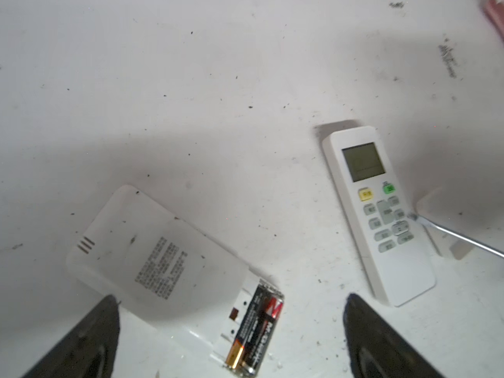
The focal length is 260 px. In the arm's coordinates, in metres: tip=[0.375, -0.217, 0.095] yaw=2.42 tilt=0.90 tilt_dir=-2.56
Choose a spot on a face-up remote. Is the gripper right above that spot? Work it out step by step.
Face-up remote: at (379, 212)
Going straight down, the gripper lands at: (191, 294)
Gap right in the image ≈ 0.146 m
Gap up in the image ≈ 0.052 m
Image right, in the arm's axes = (cos(yaw), sin(yaw)) = (cos(2.42), sin(2.42)) = (-0.751, 0.661)
Image up, in the arm's axes = (-sin(yaw), cos(yaw)) = (-0.661, -0.751)
Move = gap right × image right + gap up × image up = 0.146 × (-0.751, 0.661) + 0.052 × (-0.661, -0.751) = (-0.144, 0.057) m
Target = tip + move = (0.375, -0.217) + (-0.144, 0.057) = (0.231, -0.160) m
Distance to move = √((-0.144)² + 0.057²) = 0.155 m
Lined up (within 0.02 m)? 0.155 ≥ 0.02, so no
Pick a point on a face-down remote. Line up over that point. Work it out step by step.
Face-down remote: at (166, 264)
Going straight down, the gripper lands at: (191, 294)
Gap right in the image ≈ -0.015 m
Gap up in the image ≈ 0.016 m
Image right, in the arm's axes = (cos(yaw), sin(yaw)) = (cos(2.42), sin(2.42)) = (-0.751, 0.661)
Image up, in the arm's axes = (-sin(yaw), cos(yaw)) = (-0.661, -0.751)
Move = gap right × image right + gap up × image up = -0.015 × (-0.751, 0.661) + 0.016 × (-0.661, -0.751) = (0.001, -0.022) m
Target = tip + move = (0.375, -0.217) + (0.001, -0.022) = (0.376, -0.239) m
Distance to move = √(0.001² + (-0.022)²) = 0.022 m
Lined up before the move (within 0.02 m)? 0.022 ≥ 0.02, so no
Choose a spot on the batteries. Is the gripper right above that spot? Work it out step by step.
Batteries: at (255, 332)
Going straight down, the gripper lands at: (191, 294)
Gap right in the image ≈ 0.041 m
Gap up in the image ≈ -0.020 m
Image right, in the arm's axes = (cos(yaw), sin(yaw)) = (cos(2.42), sin(2.42)) = (-0.751, 0.661)
Image up, in the arm's axes = (-sin(yaw), cos(yaw)) = (-0.661, -0.751)
Move = gap right × image right + gap up × image up = 0.041 × (-0.751, 0.661) + (-0.020) × (-0.661, -0.751) = (-0.018, 0.042) m
Target = tip + move = (0.375, -0.217) + (-0.018, 0.042) = (0.357, -0.175) m
Distance to move = √((-0.018)² + 0.042²) = 0.046 m
Lined up (within 0.02 m)? 0.046 ≥ 0.02, so no
